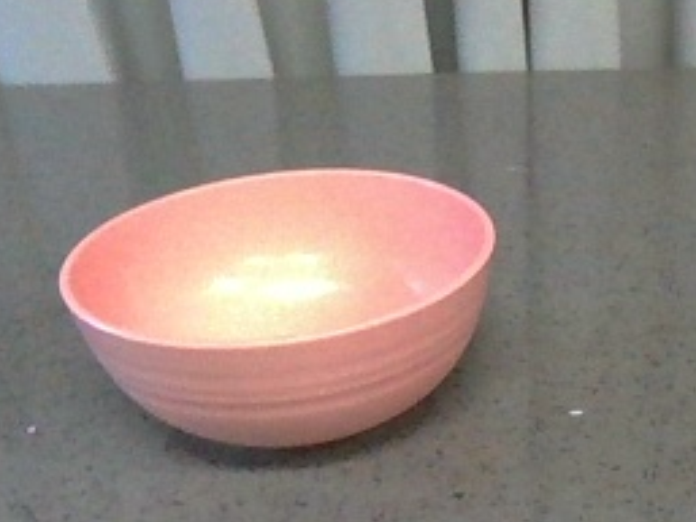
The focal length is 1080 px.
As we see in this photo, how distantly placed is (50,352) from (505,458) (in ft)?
0.60

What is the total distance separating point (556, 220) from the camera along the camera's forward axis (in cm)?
49.8

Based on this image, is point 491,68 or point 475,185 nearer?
point 475,185

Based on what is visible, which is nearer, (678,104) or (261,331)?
(261,331)

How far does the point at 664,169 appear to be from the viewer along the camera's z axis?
547 millimetres

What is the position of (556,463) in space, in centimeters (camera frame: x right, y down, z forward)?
(6.4, 6.3, 32.5)

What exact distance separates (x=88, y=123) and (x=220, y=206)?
30.6 cm

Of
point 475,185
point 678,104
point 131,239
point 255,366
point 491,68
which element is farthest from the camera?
point 491,68

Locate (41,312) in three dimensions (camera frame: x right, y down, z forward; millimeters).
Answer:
(-118, 22, 457)

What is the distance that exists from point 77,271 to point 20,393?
0.234 ft

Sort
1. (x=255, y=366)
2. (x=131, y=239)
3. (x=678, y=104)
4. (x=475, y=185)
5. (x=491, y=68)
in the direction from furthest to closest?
1. (x=491, y=68)
2. (x=678, y=104)
3. (x=475, y=185)
4. (x=131, y=239)
5. (x=255, y=366)

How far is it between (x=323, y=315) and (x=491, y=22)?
373 millimetres

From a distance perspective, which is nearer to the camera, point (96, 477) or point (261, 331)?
point (96, 477)

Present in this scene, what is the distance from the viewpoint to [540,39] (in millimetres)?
726

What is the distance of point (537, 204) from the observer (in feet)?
1.70

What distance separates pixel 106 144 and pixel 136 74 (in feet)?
0.49

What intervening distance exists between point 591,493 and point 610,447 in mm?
25

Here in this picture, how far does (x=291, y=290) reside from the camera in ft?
1.36

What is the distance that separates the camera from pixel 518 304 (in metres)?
0.42

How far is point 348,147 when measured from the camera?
24.17 inches

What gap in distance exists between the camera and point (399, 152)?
1.964ft

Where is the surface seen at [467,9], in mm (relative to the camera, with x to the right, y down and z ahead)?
(80, -164, 722)

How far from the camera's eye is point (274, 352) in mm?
293
